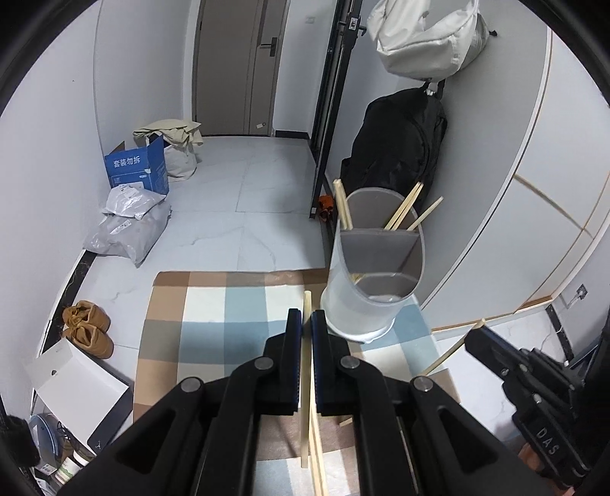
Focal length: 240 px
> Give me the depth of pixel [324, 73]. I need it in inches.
60.3in.
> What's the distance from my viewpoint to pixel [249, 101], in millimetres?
1862mm.
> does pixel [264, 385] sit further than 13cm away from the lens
No.
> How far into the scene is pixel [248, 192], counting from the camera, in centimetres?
132.6cm.
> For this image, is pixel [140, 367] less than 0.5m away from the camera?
Yes.
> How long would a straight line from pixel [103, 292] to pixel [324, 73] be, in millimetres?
2170mm.
